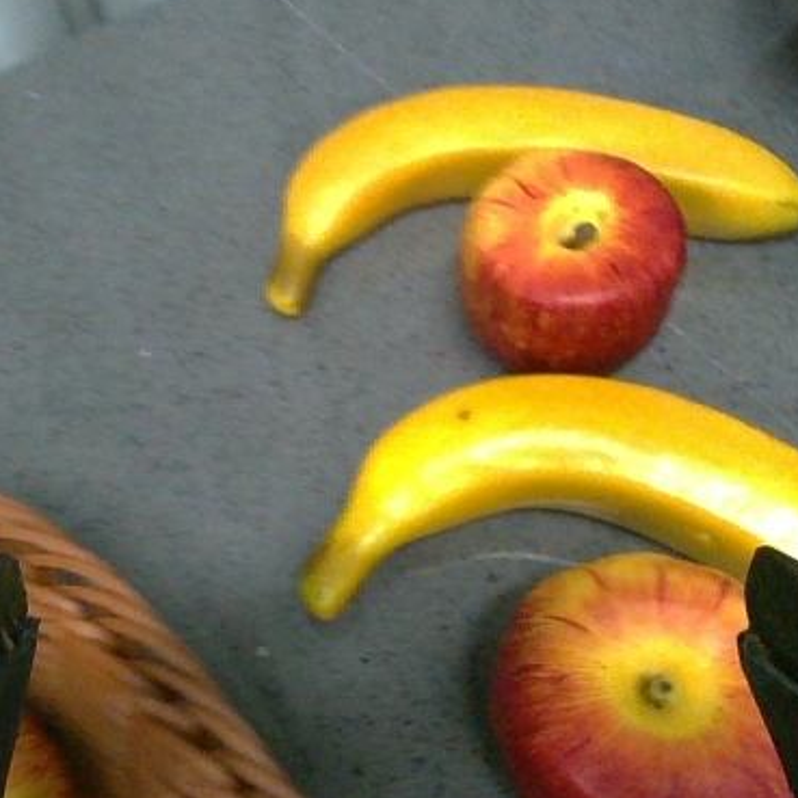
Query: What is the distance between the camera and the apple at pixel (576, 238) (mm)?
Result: approximately 254 millimetres
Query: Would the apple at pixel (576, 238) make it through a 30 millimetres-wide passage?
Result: no
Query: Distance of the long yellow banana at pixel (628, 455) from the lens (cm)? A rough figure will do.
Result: approximately 24 centimetres
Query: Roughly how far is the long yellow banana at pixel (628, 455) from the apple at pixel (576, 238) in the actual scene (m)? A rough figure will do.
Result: approximately 0.06 metres
